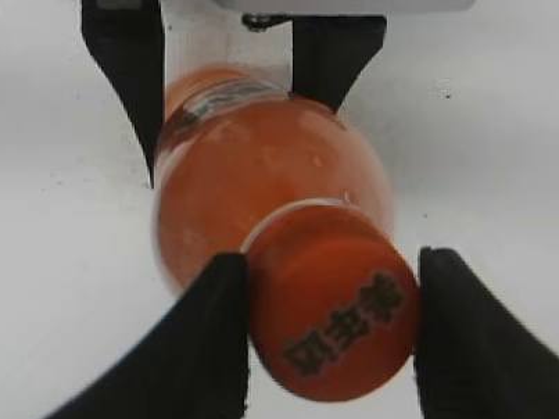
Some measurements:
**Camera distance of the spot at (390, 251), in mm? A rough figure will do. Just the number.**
114

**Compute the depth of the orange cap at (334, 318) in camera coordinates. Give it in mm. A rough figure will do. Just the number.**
112

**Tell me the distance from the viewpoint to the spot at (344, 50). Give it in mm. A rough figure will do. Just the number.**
230

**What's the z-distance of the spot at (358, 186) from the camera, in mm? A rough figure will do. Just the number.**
152

